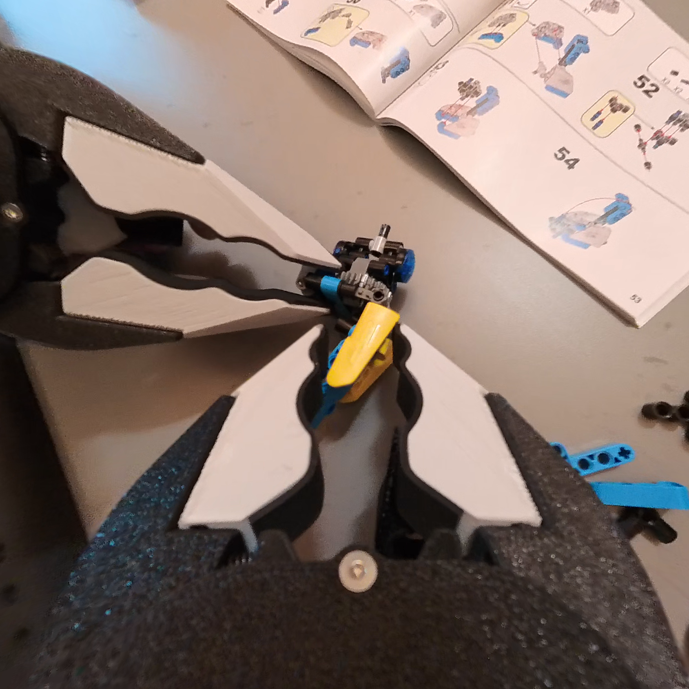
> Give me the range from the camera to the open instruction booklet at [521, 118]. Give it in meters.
0.174 meters.
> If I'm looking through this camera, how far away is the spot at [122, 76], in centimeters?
27.8 centimeters.
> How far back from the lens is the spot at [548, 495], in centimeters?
6.3 centimeters.
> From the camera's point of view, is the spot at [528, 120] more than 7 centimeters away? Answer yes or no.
Yes.
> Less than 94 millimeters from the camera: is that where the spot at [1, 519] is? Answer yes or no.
No.
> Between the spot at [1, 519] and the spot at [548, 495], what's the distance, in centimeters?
25.6 centimeters.
